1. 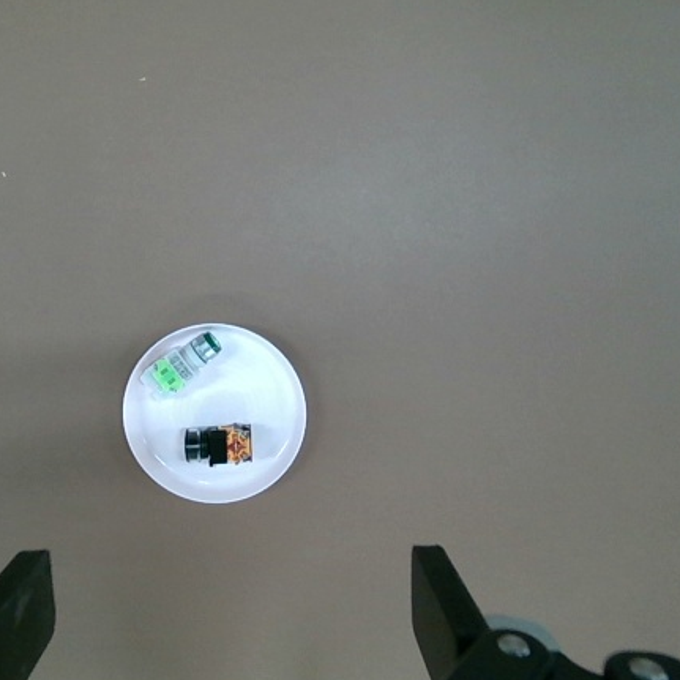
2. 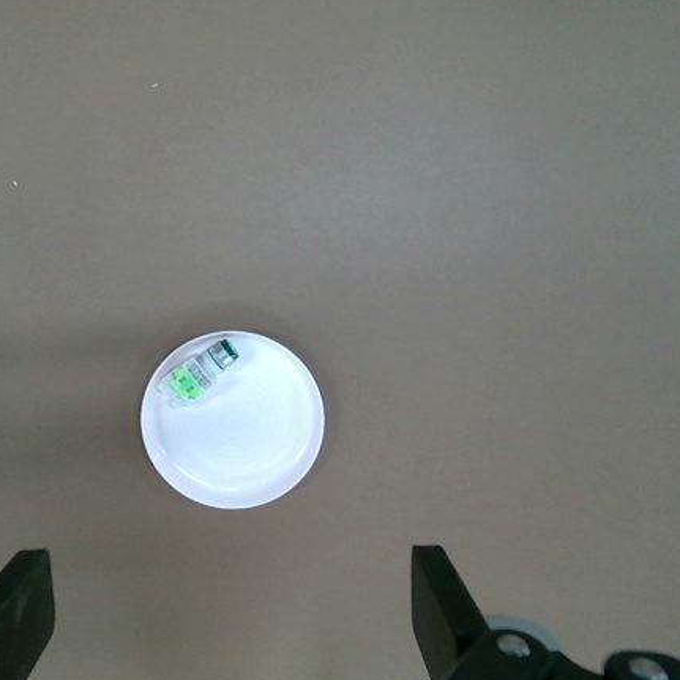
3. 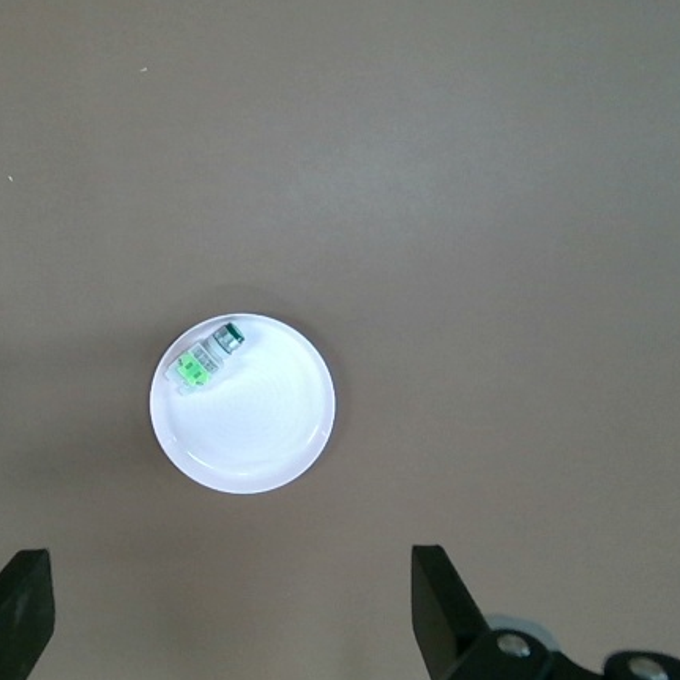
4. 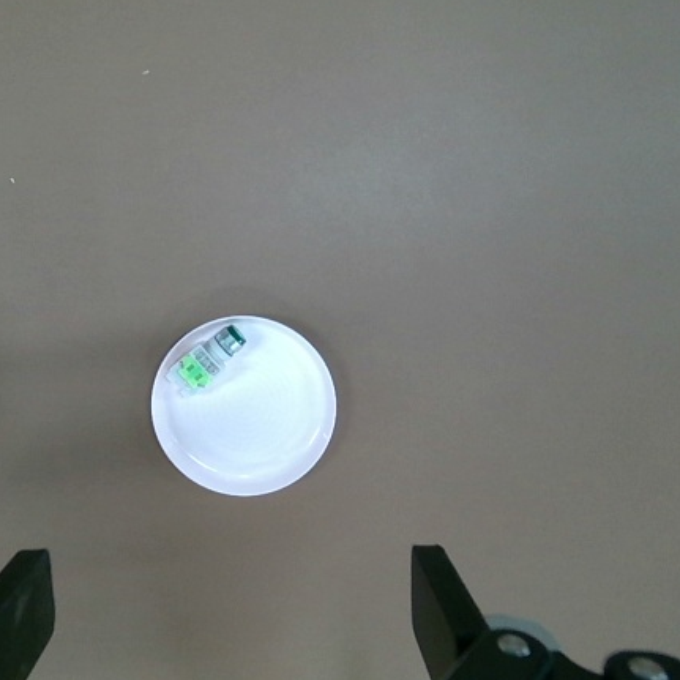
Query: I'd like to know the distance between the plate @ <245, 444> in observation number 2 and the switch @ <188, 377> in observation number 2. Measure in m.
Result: 0.097
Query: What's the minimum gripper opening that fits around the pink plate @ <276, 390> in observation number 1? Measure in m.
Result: 0.186
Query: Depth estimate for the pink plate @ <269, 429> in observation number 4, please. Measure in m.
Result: 0.627
